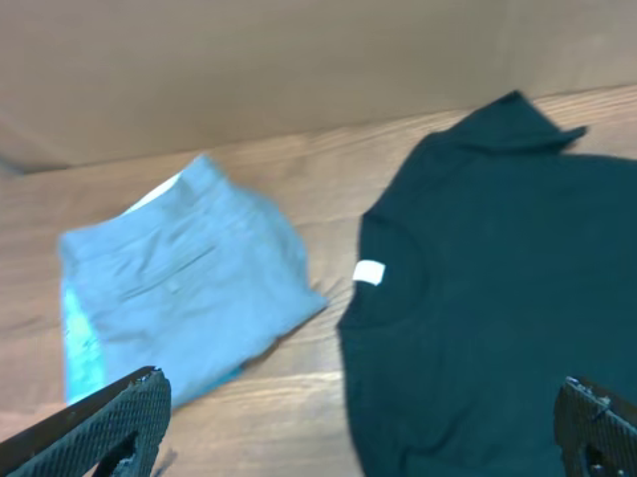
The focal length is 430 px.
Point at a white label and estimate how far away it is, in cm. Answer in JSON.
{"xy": [368, 273], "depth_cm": 59.0}
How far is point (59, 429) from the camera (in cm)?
6.4
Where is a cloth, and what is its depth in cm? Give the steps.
Location: (185, 272)
Endpoints: (141, 206), (235, 369)
Apparent size = sqrt((235 - 141)^2 + (369 - 206)^2) = 188 px
Real size: about 23.6 cm
Distance from the camera = focal length * real size / apparent size = 430 * 23.6 / 188 = 54.0 cm
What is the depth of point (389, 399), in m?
0.523
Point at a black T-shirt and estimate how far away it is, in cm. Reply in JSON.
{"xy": [583, 265], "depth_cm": 57.1}
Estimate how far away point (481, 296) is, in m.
0.566
